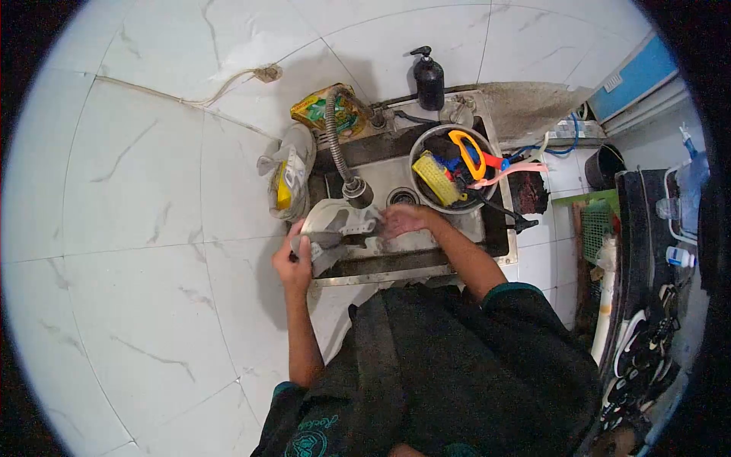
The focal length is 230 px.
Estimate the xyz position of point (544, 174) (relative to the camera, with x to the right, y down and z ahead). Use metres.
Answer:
(1.068, -0.356, 1.007)

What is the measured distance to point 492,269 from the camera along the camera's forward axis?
0.378 m

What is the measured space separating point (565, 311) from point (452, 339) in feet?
4.399

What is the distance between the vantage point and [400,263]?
816mm

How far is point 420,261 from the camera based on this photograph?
0.818 m

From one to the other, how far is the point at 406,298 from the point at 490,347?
16.0 centimetres

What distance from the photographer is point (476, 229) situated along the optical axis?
698 mm

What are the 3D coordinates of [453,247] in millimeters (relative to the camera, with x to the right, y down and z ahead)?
(192, 23, 454)

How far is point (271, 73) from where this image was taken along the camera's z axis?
1.111 feet

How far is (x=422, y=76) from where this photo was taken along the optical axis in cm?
38.8

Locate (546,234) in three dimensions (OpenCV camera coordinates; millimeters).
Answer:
(1102, -12, 1055)

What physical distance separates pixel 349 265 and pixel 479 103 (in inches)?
26.32

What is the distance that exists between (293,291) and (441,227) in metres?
0.330

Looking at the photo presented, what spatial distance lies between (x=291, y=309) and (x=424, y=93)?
21.04 inches

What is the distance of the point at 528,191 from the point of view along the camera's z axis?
1038mm

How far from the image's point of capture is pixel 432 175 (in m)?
0.472

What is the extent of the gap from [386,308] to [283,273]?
201 millimetres

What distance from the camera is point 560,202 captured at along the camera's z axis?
0.973 m
